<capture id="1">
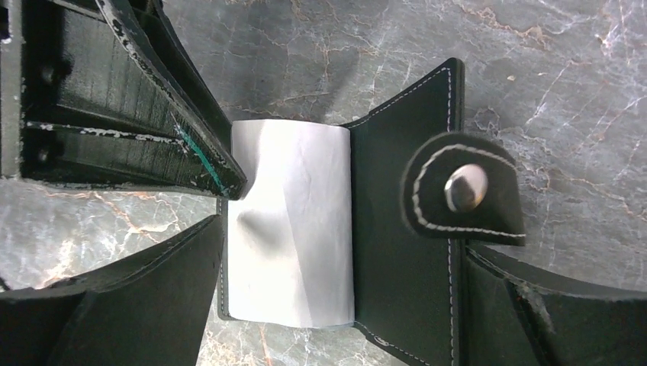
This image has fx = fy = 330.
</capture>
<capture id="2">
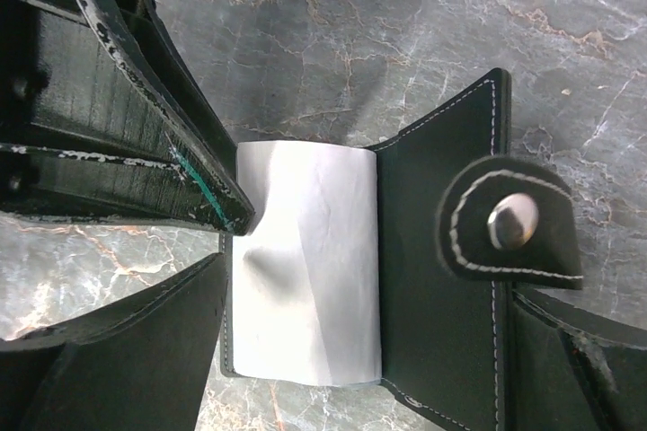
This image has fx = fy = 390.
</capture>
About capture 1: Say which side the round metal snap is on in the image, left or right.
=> right
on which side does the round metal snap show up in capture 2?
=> right
